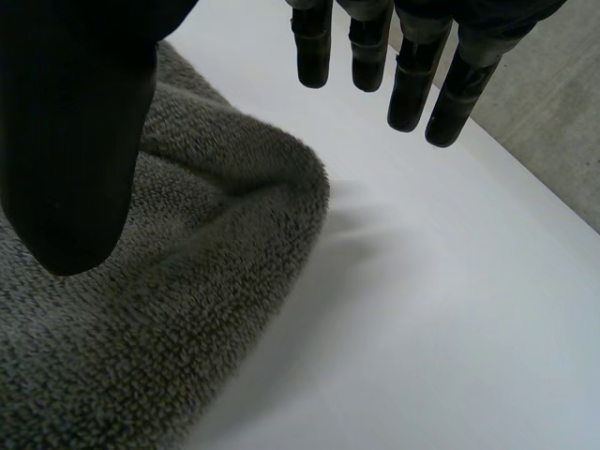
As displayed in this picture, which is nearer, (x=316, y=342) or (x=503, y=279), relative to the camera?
(x=316, y=342)

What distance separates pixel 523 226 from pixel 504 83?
0.970 feet

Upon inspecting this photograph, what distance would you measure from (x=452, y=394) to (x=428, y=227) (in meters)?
0.146

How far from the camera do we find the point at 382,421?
0.151 meters

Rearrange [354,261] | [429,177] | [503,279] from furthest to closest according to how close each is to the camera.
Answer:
1. [429,177]
2. [503,279]
3. [354,261]

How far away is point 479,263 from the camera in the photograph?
0.294 m

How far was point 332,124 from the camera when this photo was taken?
13.98 inches

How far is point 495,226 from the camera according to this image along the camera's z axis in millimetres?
359

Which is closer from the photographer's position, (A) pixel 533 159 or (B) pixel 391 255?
(B) pixel 391 255

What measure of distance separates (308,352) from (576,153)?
544mm

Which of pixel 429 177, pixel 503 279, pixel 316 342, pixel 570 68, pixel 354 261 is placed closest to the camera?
pixel 316 342

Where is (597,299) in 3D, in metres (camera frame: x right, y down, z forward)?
(0.290, 0.075, 0.352)

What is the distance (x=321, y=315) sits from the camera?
184mm

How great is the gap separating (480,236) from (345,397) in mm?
235

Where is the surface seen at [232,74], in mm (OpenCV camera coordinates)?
(-60, -139, 347)

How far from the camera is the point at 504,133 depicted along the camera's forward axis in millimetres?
581

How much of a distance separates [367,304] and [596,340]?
230 millimetres

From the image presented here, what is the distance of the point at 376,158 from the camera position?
34.3 cm

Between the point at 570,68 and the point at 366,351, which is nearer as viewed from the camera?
the point at 366,351

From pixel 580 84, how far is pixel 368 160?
39.1 cm

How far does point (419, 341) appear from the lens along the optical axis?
198mm

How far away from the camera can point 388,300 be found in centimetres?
21.3

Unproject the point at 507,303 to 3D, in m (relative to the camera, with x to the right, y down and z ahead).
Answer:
(0.156, 0.060, 0.271)
